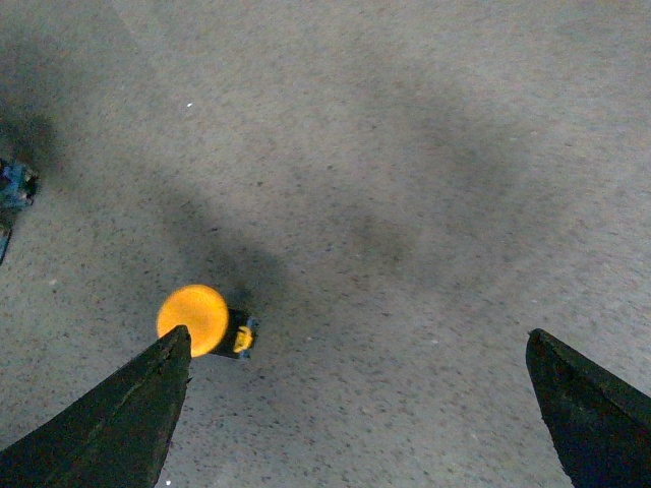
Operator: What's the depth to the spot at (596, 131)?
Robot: 31.3cm.
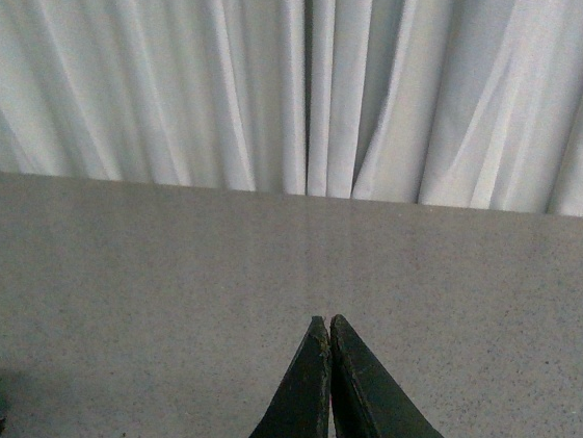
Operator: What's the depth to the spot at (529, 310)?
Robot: 42.3cm.
